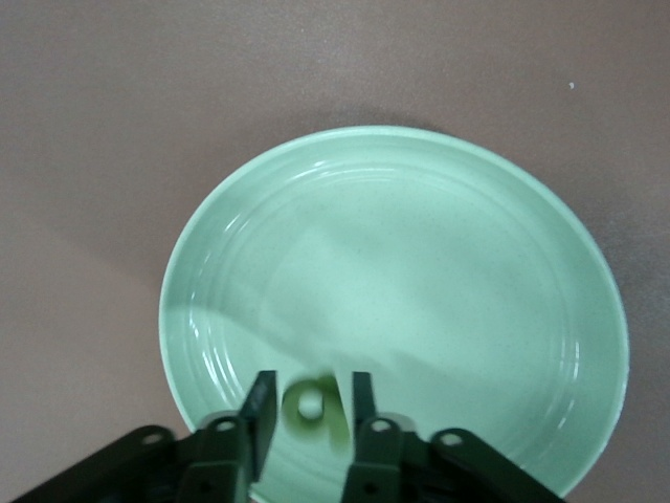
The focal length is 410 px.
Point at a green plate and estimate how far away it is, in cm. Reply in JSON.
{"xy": [399, 254], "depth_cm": 18.2}
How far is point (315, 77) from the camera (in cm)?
17.3
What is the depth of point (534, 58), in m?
0.16
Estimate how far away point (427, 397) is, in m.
0.20
